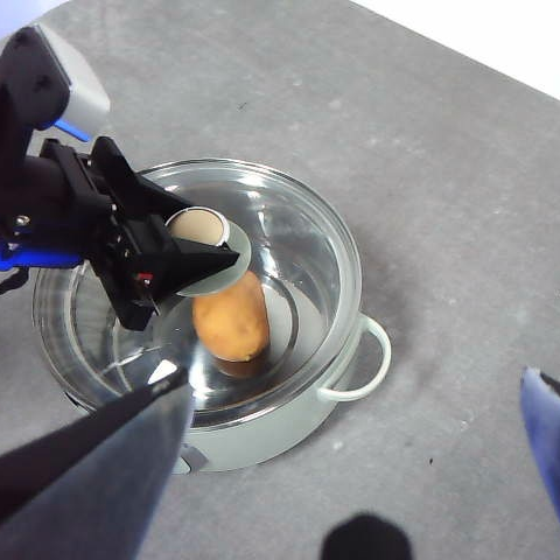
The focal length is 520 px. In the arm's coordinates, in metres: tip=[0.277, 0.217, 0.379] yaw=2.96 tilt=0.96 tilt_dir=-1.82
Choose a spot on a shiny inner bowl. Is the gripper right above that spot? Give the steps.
Shiny inner bowl: pixel (303, 259)
Going straight down, the gripper lands at: (306, 553)
Offset right in the picture ≈ -0.020 m
Offset up in the picture ≈ 0.224 m
Picture right, in the arm's axes = (cos(yaw), sin(yaw)) = (cos(2.96), sin(2.96)) = (-0.984, 0.181)
Picture up, in the arm's axes = (-sin(yaw), cos(yaw)) = (-0.181, -0.984)
Move = offset right * picture right + offset up * picture up = -0.020 * (-0.984, 0.181) + 0.224 * (-0.181, -0.984) = (-0.021, -0.224) m
New position = tip + move = (0.277, 0.217) + (-0.021, -0.224) = (0.256, -0.007) m
Distance to move = sqrt((-0.021)^2 + (-0.224)^2) = 0.225 m
Lined up (within 0.02 m)? 0.225 >= 0.02, so no
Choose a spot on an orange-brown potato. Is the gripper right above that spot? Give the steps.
Orange-brown potato: pixel (230, 320)
Going straight down, the gripper lands at: (306, 553)
Offset right in the picture ≈ -0.074 m
Offset up in the picture ≈ 0.152 m
Picture right, in the arm's axes = (cos(yaw), sin(yaw)) = (cos(2.96), sin(2.96)) = (-0.984, 0.181)
Picture up, in the arm's axes = (-sin(yaw), cos(yaw)) = (-0.181, -0.984)
Move = offset right * picture right + offset up * picture up = -0.074 * (-0.984, 0.181) + 0.152 * (-0.181, -0.984) = (0.045, -0.163) m
New position = tip + move = (0.277, 0.217) + (0.045, -0.163) = (0.322, 0.054) m
Distance to move = sqrt(0.045^2 + (-0.163)^2) = 0.169 m
Lined up (within 0.02 m)? 0.169 >= 0.02, so no
